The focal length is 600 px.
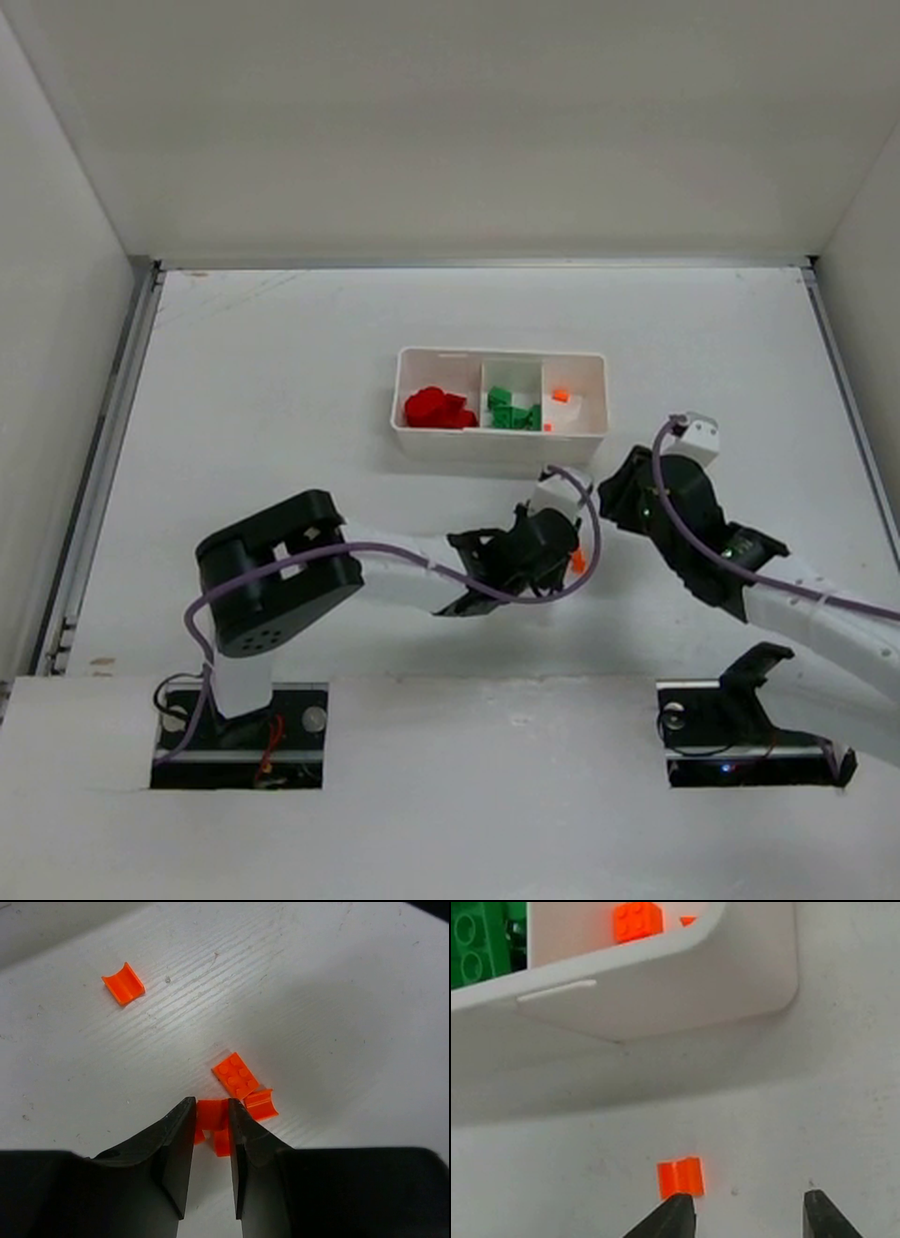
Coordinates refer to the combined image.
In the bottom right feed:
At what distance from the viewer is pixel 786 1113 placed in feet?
0.77

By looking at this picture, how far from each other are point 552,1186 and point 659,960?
160 millimetres

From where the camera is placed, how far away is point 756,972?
0.20 m

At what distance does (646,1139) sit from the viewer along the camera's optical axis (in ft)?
0.88

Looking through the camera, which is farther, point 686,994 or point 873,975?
point 873,975

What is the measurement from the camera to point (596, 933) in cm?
25.9

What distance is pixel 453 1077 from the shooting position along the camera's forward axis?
324 millimetres

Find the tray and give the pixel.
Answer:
[751,940]

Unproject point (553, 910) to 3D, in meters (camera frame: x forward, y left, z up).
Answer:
(0.237, 0.044, 0.058)

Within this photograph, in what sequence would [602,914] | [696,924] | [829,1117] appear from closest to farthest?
[696,924] < [829,1117] < [602,914]

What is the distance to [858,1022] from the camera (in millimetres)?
227

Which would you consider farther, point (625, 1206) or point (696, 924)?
point (625, 1206)

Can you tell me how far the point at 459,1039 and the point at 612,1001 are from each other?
0.235 ft

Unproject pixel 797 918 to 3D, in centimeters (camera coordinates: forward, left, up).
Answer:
(24.8, -5.0, 6.2)

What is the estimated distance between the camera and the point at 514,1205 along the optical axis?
30.1 cm

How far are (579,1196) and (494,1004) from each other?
11.4 centimetres

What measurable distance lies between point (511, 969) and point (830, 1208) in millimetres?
204

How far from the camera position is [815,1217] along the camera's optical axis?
117 mm
